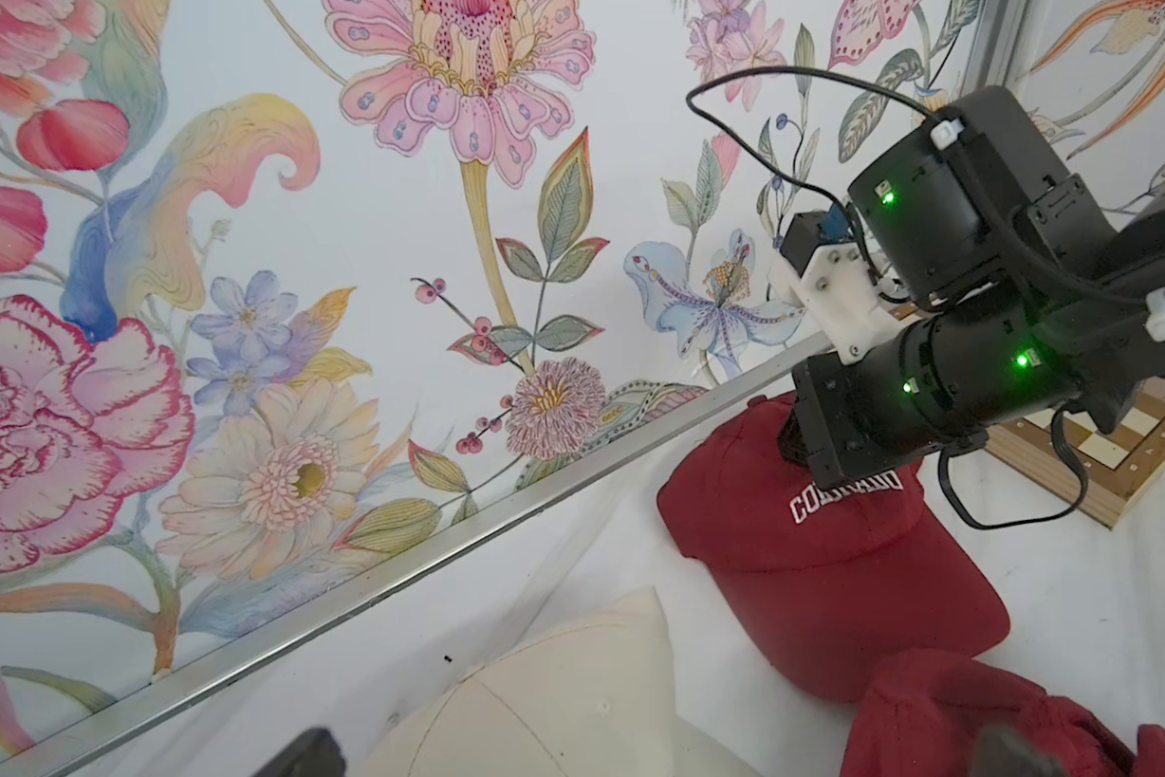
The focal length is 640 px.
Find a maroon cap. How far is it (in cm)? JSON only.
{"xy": [849, 582], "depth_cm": 38.7}
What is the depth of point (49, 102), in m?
0.26
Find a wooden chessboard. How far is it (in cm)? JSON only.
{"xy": [1127, 455], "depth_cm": 46.3}
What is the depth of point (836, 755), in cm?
34.4
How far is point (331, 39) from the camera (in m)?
0.31
